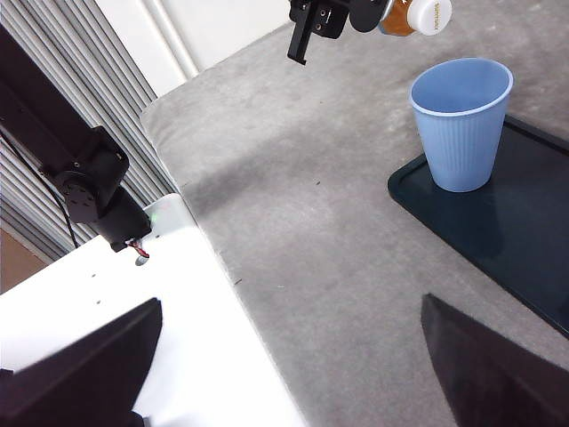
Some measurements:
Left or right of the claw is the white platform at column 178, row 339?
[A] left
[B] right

[A] left

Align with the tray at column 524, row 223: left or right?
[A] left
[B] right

[B] right

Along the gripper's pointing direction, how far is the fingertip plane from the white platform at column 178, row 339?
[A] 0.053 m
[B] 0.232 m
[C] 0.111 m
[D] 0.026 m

[B] 0.232 m

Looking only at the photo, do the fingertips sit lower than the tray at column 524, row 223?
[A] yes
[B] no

[A] yes

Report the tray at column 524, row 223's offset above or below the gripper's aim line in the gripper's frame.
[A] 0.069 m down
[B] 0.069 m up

[A] 0.069 m down

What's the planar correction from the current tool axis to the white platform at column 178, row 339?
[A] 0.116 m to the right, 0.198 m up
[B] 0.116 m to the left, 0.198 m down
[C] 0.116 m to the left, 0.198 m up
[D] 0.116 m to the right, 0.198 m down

[B] 0.116 m to the left, 0.198 m down

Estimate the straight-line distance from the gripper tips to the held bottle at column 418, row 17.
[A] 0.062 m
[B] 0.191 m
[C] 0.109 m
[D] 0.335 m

[D] 0.335 m

